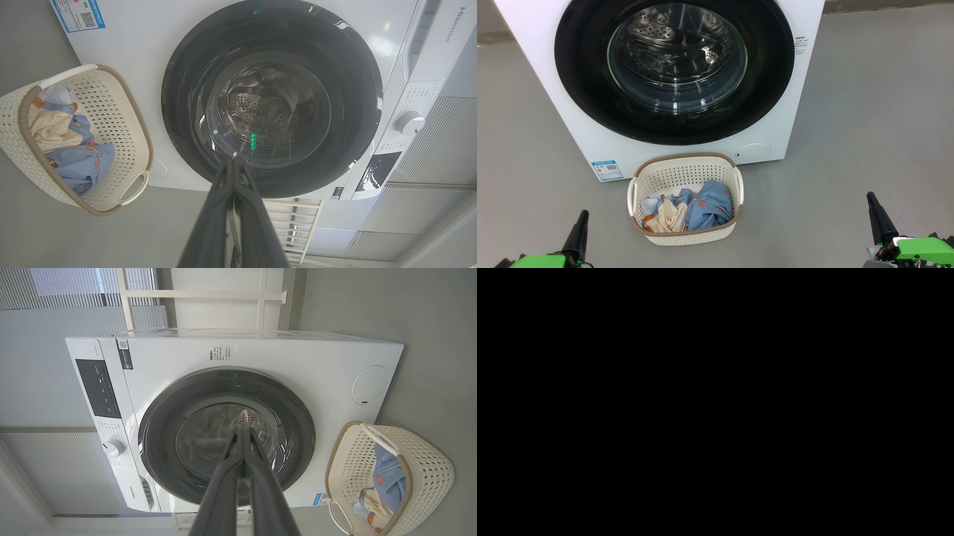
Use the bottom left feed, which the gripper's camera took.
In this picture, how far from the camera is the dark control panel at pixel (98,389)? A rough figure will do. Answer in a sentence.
The dark control panel at pixel (98,389) appears at a camera distance of 0.42 m.
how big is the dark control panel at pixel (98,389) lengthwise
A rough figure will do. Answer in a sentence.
Judging from the image, the dark control panel at pixel (98,389) is about 0.14 m long.
